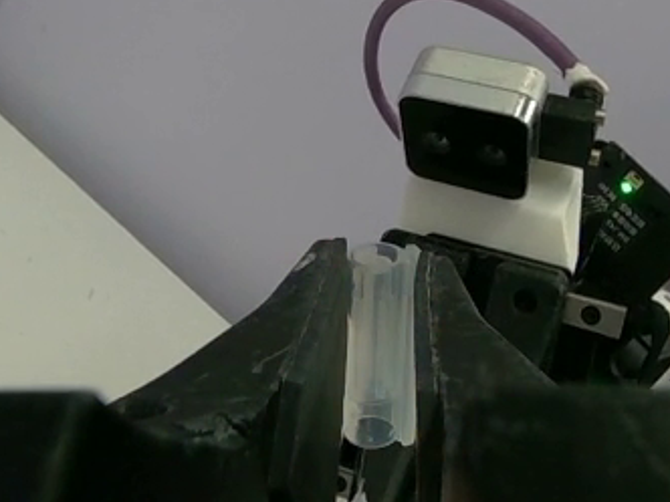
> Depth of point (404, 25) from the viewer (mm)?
790 mm
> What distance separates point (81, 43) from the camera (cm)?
93.0 cm
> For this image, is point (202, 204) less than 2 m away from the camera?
yes
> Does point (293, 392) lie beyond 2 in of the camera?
yes
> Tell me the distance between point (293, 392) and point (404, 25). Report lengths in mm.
750 mm
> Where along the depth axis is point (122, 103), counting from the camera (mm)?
929 mm
